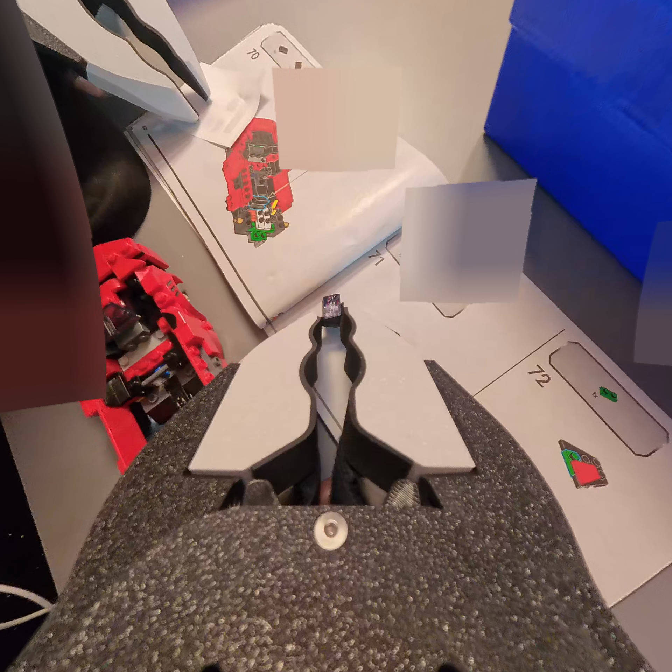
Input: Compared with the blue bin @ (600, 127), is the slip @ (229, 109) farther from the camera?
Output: yes
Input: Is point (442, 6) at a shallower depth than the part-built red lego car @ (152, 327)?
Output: no
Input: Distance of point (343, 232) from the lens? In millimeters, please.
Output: Point (343, 232) sits about 160 millimeters away.
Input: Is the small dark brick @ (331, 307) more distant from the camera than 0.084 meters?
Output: yes
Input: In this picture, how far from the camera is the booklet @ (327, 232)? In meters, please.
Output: I'd estimate 0.160 meters.
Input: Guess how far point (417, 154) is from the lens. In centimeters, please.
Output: The camera is 16.1 centimeters from point (417, 154).
